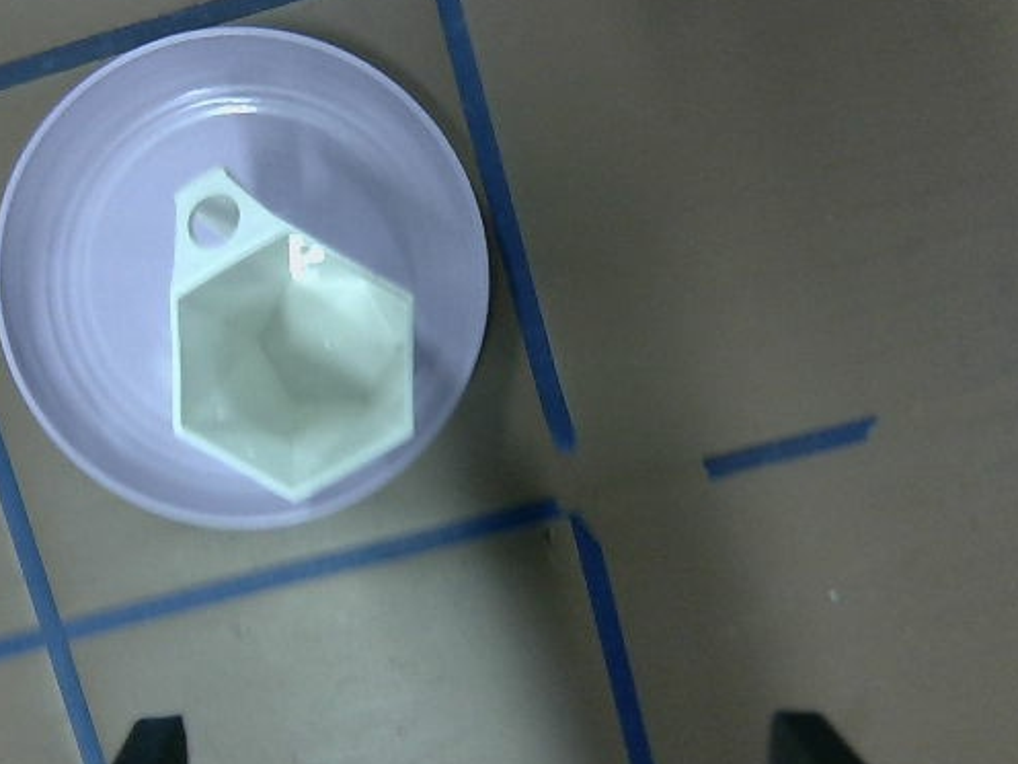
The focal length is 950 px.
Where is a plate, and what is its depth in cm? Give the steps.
Pixel: (85, 300)
Edges: (241, 27), (241, 528)
Size in pixels = 528 − 27 = 501 px
Physical size ≈ 22.0 cm
Depth = focal length × physical size ÷ size in pixels = 950 × 22.0 ÷ 501 = 41.7 cm
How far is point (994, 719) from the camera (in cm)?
44.9
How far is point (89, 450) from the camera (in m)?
0.423
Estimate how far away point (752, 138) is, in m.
0.420
